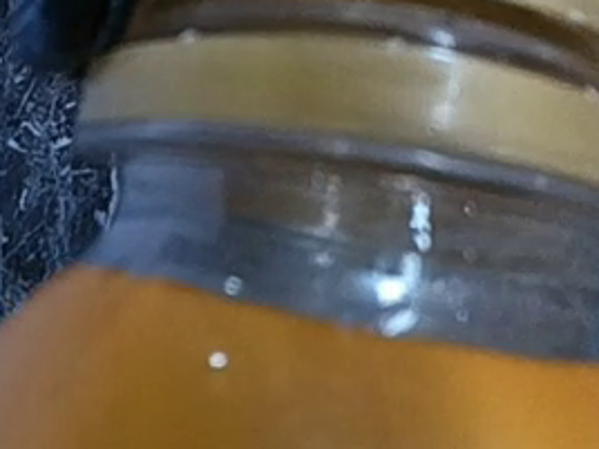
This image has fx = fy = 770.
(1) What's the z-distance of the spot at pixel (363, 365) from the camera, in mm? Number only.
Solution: 53
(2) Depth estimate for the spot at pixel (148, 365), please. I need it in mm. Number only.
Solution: 54
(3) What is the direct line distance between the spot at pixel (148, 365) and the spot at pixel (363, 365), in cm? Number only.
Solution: 1.5
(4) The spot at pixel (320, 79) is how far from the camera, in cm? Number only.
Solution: 5.6
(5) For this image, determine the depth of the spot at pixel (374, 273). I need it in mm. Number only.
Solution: 56
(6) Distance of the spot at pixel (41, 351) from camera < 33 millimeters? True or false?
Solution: False.
